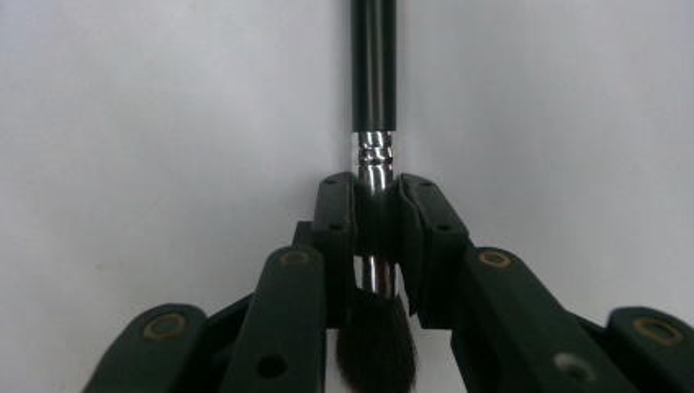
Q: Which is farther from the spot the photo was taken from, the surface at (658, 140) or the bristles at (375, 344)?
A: The surface at (658, 140).
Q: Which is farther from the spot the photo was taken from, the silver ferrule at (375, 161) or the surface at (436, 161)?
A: The surface at (436, 161).
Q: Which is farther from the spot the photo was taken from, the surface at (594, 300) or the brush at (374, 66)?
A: The surface at (594, 300).
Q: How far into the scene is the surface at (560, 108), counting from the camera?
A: ~10.6 centimetres.
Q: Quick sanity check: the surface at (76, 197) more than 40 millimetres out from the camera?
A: Yes.
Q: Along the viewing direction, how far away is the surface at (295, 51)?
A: ~9.6 centimetres.
